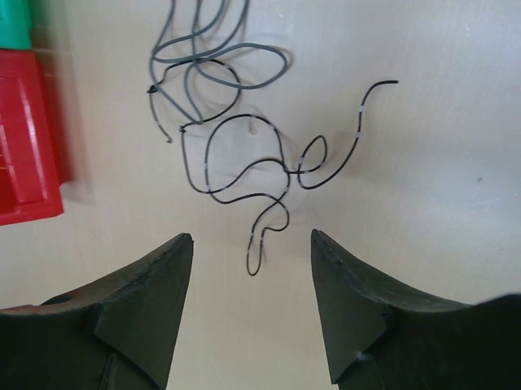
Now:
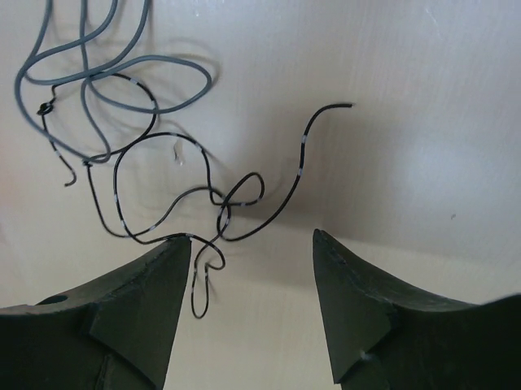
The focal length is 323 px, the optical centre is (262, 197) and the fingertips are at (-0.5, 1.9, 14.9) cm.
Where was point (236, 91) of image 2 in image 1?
[304, 74]
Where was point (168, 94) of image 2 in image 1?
[251, 77]
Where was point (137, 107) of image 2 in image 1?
[226, 82]
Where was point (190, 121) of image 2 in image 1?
[266, 105]
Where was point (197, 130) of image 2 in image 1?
[271, 112]
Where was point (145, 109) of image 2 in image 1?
[232, 84]
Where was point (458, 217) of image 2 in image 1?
[485, 179]
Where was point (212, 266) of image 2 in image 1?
[271, 228]
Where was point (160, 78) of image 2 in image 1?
[246, 65]
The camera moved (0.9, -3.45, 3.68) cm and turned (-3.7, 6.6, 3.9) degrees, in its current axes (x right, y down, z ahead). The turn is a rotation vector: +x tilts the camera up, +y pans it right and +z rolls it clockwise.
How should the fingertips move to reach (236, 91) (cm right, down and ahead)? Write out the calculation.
In image 1: (304, 74)
Lens distortion: small
Corrected for the turn = (304, 74) rotated by (3.7, -6.6, -3.9) degrees = (258, 49)
Shift in y = 49 - 91 = -42 px
Pixels from centre = 49 - 197 = -148 px
Depth = (focal length * move down - pixels from centre * move ahead) / shift = (323 * (-3.45) - (-148) * 3.68) / (-42) = (-1114.35 - (-544.64)) / (-42) = -569.71 / (-42) = 13.6 cm
Right of the camera = (x - centre x) * depth / focal length = (236 - 262) * 13.6 / 323 = -1.1 cm
Down from the camera = (y - centre y) * depth / focal length = (91 - 197) * 13.6 / 323 = -4.5 cm
From the fingertips = (right, down, depth) - fingertips = (-1.1, -4.5, 13.6) - (-0.5, 1.9, 14.9) = (-0.6, -6.4, -1.3) cm
Would the fingertips close on that exact spot? no
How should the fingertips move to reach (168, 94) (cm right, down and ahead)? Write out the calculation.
In image 1: (251, 77)
Lens distortion: small
Corrected for the turn = (251, 77) rotated by (3.7, -6.6, -3.9) degrees = (203, 53)
Shift in y = 53 - 94 = -41 px
Pixels from centre = 53 - 197 = -144 px
Depth = (focal length * move down - pixels from centre * move ahead) / shift = (323 * (-3.45) - (-144) * 3.68) / (-41) = (-1114.35 - (-529.92)) / (-41) = -584.43 / (-41) = 14.3 cm
Right of the camera = (x - centre x) * depth / focal length = (168 - 262) * 14.3 / 323 = -4.2 cm
Down from the camera = (y - centre y) * depth / focal length = (94 - 197) * 14.3 / 323 = -4.6 cm
From the fingertips = (right, down, depth) - fingertips = (-4.2, -4.6, 14.3) - (-0.5, 1.9, 14.9) = (-3.7, -6.5, -0.6) cm
Would the fingertips close on that exact spot? no
